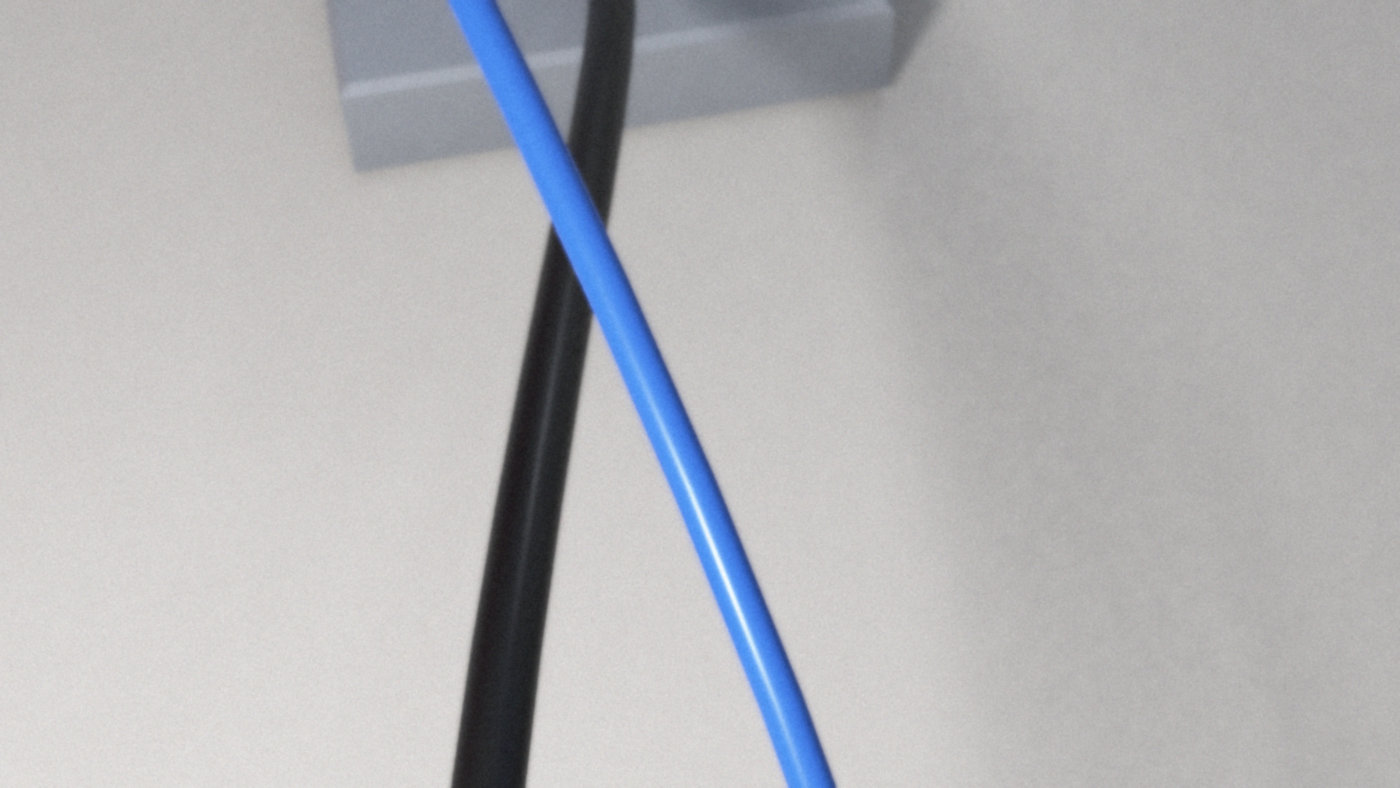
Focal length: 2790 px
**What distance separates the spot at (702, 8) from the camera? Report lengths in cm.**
57.5 cm.

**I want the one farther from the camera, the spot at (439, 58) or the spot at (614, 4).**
The spot at (439, 58), it's more distant.

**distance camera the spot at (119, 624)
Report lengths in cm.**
It's 53.8 cm away.

